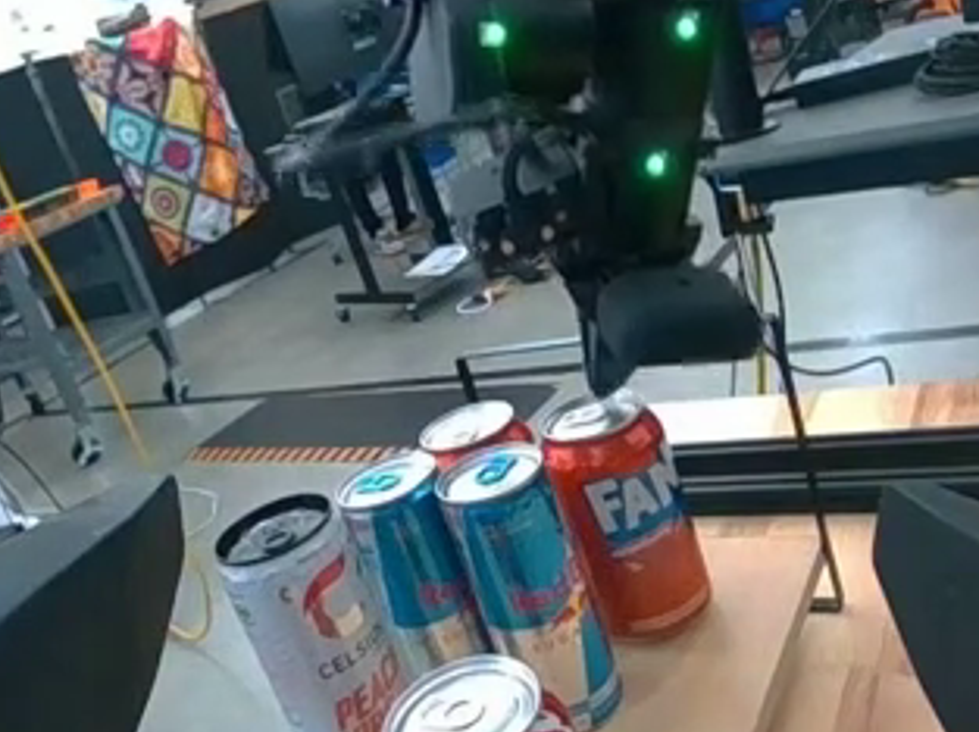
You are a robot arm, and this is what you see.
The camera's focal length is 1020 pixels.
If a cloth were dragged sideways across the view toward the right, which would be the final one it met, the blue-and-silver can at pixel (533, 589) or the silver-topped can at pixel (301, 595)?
The blue-and-silver can

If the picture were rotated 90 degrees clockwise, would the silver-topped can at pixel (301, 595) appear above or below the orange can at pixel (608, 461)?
Above

